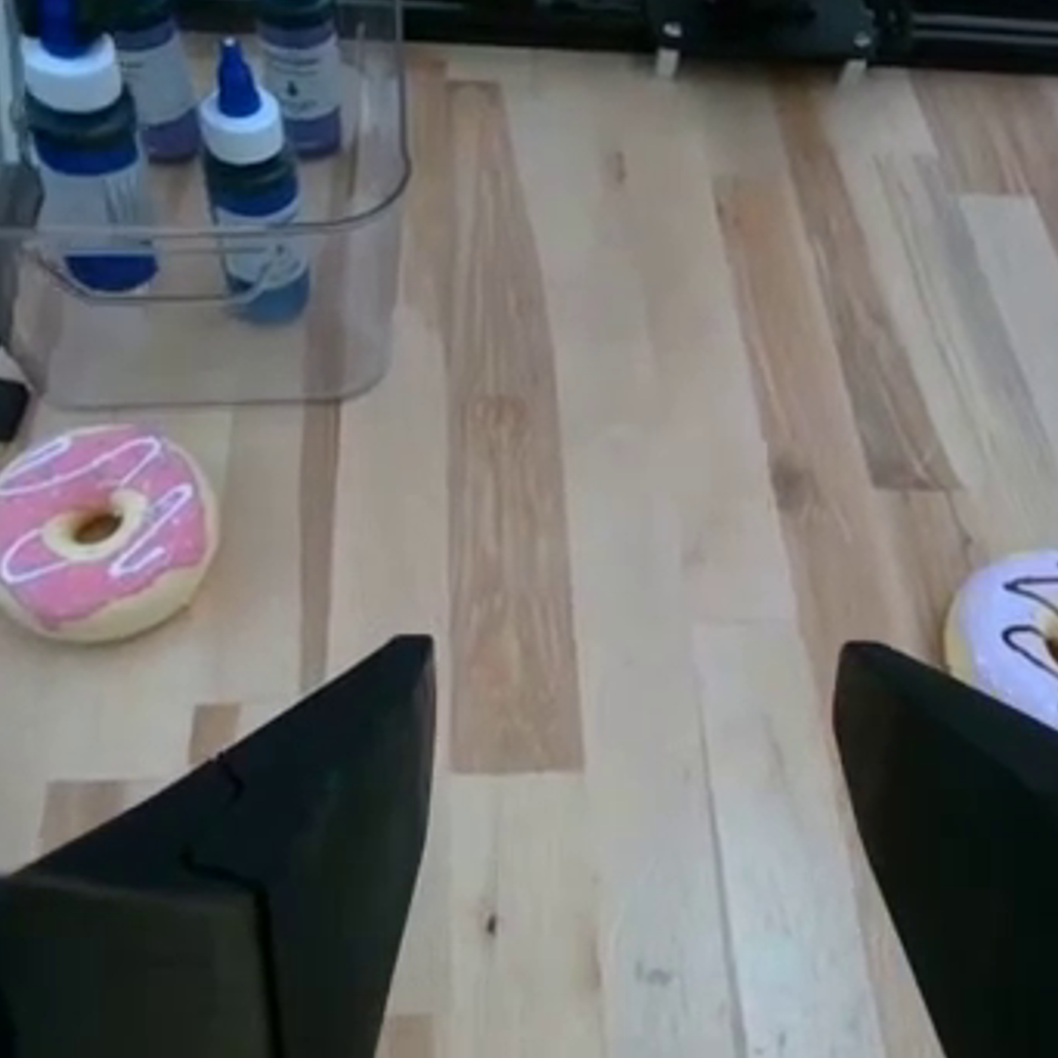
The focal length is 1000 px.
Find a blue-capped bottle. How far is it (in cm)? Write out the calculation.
Pixel: (81, 116)
Opposite edges: (31, 136), (135, 120)
Size in the image = sqrt((135 - 31)^2 + (136 - 120)^2) = 105 px
Actual size: about 3.5 cm
Distance = focal length * actual size / size in the image = 1000 * 3.5 / 105 = 33.3 cm
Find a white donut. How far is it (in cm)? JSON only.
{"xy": [1056, 632], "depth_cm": 36.4}
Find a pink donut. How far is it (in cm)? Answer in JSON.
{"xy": [94, 521], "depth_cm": 36.3}
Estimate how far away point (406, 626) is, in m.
0.370
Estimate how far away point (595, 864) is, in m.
0.332
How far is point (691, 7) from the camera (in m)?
0.544
